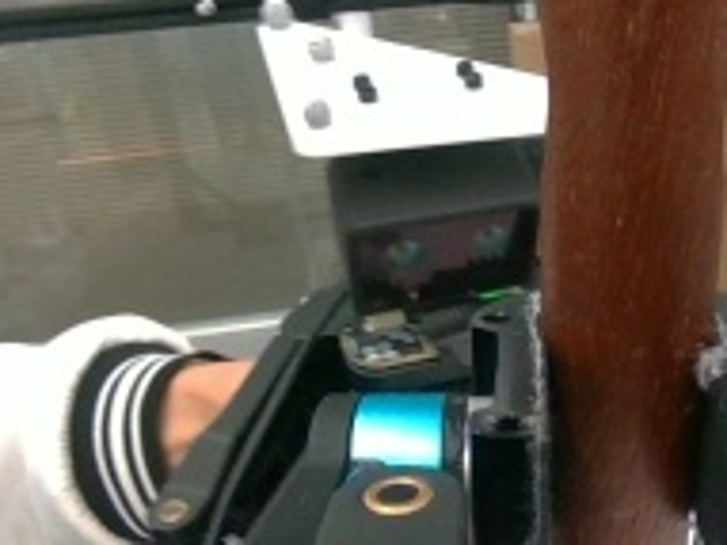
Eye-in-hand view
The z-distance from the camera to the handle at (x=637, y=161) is eight centimetres.
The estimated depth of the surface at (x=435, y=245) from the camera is seventeen centimetres.
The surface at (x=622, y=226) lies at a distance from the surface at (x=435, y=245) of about eight centimetres.
